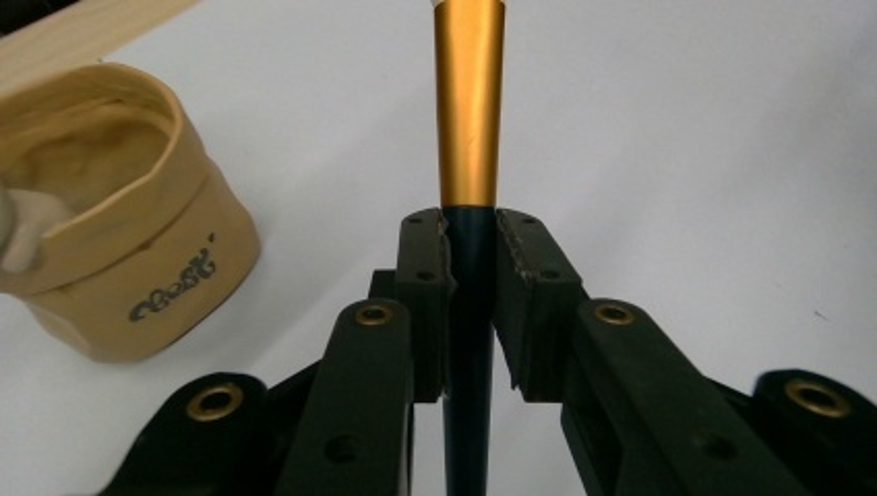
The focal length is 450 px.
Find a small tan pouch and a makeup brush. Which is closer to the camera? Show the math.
Small tan pouch: at (118, 249), depth ≈ 13.3 cm
Makeup brush: at (470, 156), depth ≈ 8.8 cm
Comparison: 8.8 < 13.3
Closer: makeup brush
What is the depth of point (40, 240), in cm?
11.7
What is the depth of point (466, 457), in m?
0.093
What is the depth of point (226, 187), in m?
0.173
